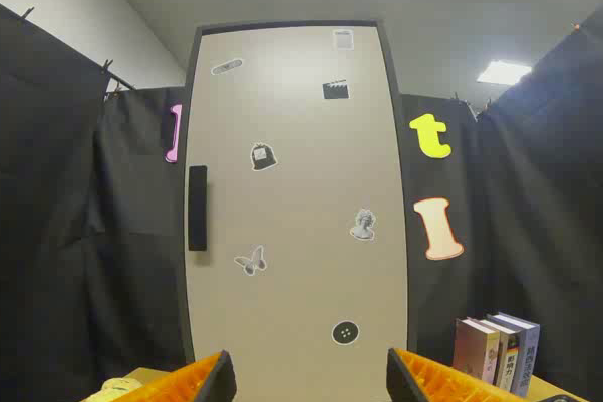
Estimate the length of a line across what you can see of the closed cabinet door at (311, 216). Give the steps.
Actual span ≈ 32.9 cm
Endpoints: (187, 218), (406, 216)
Span in pixels = √((406 − 187)² + (218 − 216)²) = 219 px
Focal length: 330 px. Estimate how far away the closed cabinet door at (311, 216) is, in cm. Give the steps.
Depth = focal length × actual span ÷ span in pixels = 330 × 32.9 ÷ 219 = 49.6 cm
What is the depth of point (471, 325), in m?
0.613
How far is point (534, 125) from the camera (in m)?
1.042
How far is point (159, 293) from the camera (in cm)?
107.3
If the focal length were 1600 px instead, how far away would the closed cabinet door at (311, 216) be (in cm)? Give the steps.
Depth = focal length × actual span ÷ span in pixels = 1600 × 32.9 ÷ 219 = 240.4 cm
